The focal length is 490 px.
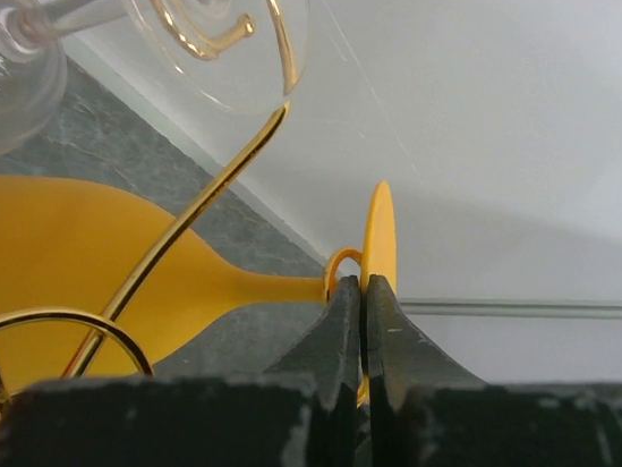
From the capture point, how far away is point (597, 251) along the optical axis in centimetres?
69.0

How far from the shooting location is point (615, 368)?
2.724 feet

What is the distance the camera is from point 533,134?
48.7cm

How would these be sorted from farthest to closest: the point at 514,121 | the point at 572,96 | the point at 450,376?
the point at 514,121 → the point at 572,96 → the point at 450,376

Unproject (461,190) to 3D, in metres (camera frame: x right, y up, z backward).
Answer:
(0.196, 0.055, -0.616)

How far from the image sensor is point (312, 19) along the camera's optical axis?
41.1 centimetres

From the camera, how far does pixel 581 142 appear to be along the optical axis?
48.3 cm

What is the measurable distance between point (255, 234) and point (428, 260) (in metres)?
0.317

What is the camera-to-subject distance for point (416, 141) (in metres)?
0.537

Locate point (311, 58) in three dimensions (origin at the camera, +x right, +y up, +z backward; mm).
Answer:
(1, 162, -453)

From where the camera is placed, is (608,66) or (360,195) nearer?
(608,66)

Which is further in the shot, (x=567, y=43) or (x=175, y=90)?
(x=175, y=90)

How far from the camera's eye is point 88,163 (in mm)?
477

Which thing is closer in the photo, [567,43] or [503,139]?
[567,43]

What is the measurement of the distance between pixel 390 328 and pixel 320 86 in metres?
0.421

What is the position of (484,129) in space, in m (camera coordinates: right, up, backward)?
(0.184, 0.110, -0.498)

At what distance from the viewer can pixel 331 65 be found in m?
0.456

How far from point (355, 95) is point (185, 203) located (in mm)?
234

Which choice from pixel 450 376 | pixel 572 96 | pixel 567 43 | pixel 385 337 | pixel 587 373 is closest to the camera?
pixel 450 376

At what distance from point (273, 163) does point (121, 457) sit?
613 mm

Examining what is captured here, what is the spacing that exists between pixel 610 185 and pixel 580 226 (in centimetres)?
11.1

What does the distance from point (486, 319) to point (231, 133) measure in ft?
2.197

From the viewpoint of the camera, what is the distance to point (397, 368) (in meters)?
0.079
